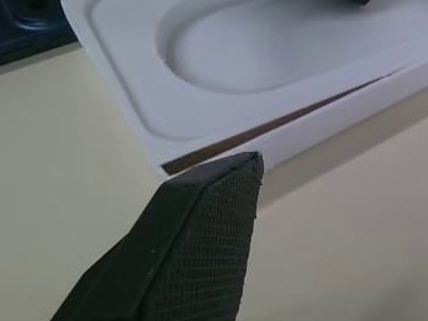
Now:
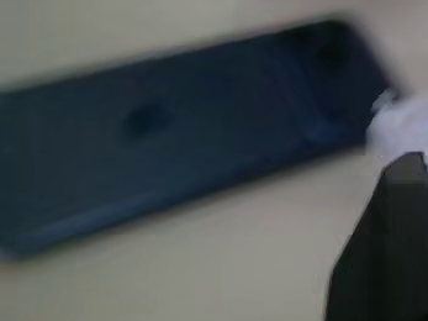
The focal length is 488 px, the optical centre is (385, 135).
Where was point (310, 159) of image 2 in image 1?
[14, 48]
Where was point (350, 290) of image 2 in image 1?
on the gripper
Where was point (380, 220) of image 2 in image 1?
on the gripper
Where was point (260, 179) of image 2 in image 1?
out of view
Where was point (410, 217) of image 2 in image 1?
on the gripper
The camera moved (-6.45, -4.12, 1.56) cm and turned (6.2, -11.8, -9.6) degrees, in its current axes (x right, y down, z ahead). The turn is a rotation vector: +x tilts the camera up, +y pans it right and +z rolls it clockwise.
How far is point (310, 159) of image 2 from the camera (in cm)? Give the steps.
Same point in image 1: (14, 48)
Lens distortion: too large to triangulate
Estimated depth ≈ 19.4 cm
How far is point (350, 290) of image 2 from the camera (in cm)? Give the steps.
Same point in image 1: it moves with the camera, so can't triangulate
Estimated depth ≈ 6.4 cm
